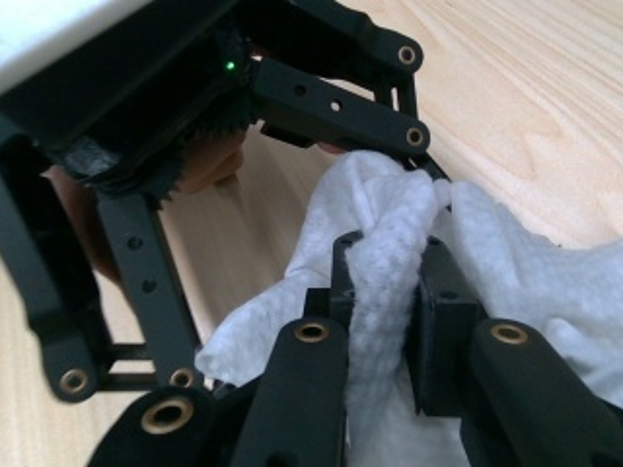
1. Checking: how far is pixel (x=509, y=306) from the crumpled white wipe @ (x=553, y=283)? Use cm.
1.2 centimetres.
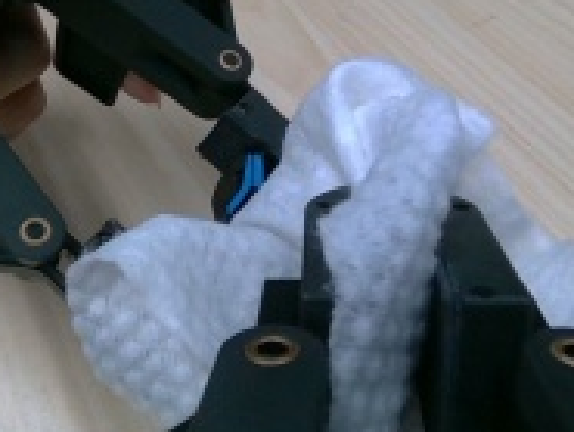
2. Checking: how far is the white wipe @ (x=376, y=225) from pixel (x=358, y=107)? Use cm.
1.8 centimetres.
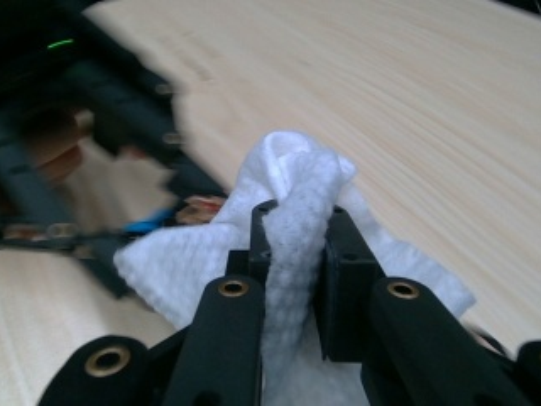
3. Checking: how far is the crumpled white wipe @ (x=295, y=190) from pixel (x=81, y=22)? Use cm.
11.2 centimetres.
